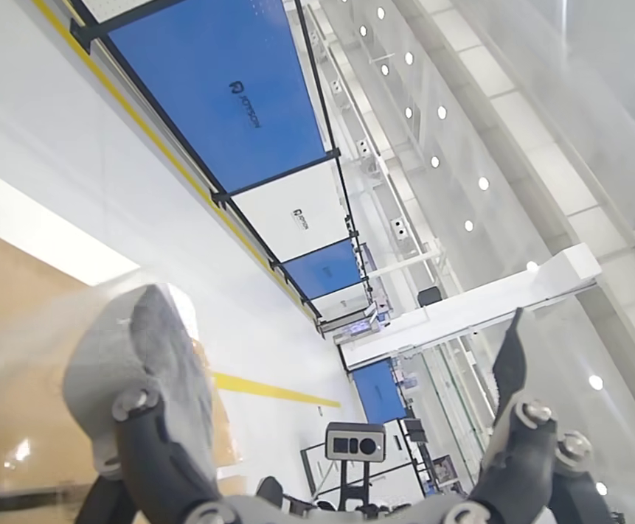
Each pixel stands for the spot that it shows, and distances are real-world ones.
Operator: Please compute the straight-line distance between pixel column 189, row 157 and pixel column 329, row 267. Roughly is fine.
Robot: Straight line: 233 cm.
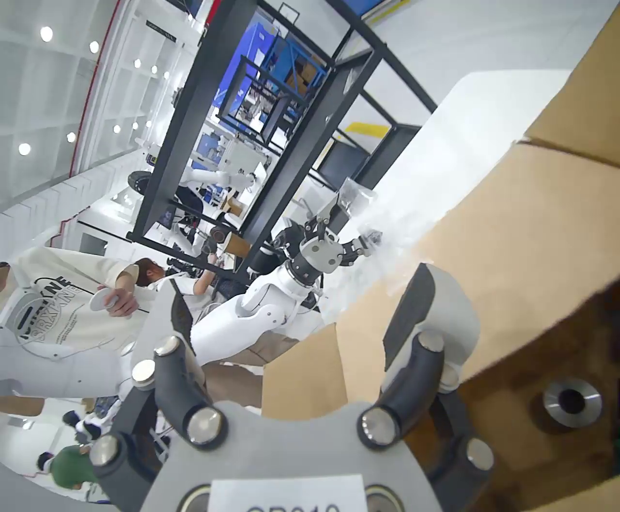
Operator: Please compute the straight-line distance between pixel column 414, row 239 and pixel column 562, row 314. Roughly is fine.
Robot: Straight line: 32 cm.
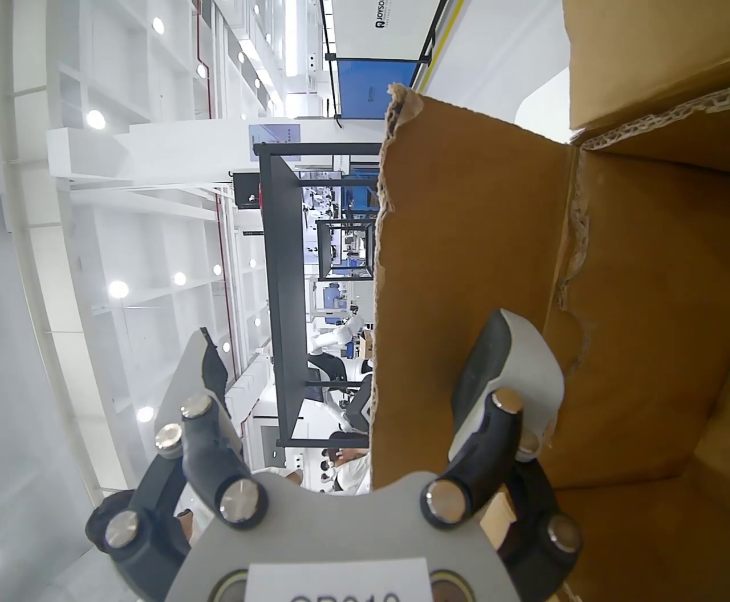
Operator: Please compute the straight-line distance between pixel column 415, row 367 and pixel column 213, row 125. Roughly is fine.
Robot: Straight line: 432 cm.
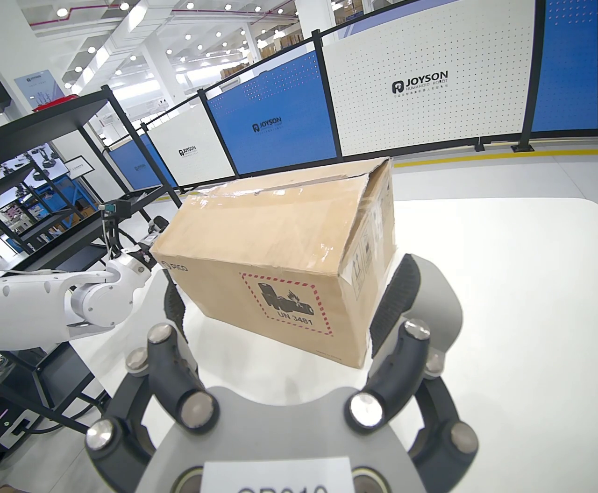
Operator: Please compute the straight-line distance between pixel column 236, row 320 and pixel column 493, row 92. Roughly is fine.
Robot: Straight line: 238 cm.
